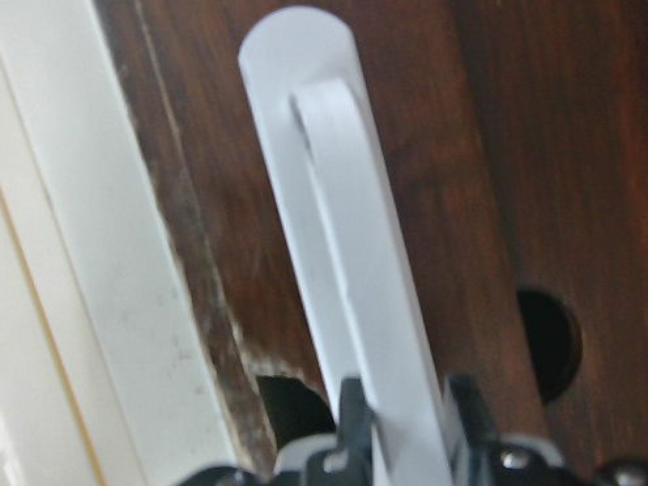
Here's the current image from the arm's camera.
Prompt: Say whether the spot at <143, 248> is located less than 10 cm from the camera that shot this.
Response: no

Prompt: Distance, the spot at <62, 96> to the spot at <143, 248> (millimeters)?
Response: about 47 mm

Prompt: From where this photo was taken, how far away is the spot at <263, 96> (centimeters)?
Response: about 16.0 cm

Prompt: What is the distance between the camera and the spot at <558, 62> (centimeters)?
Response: about 17.8 cm

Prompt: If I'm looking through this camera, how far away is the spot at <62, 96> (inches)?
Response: about 6.8 in

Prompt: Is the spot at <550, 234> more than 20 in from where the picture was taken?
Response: no

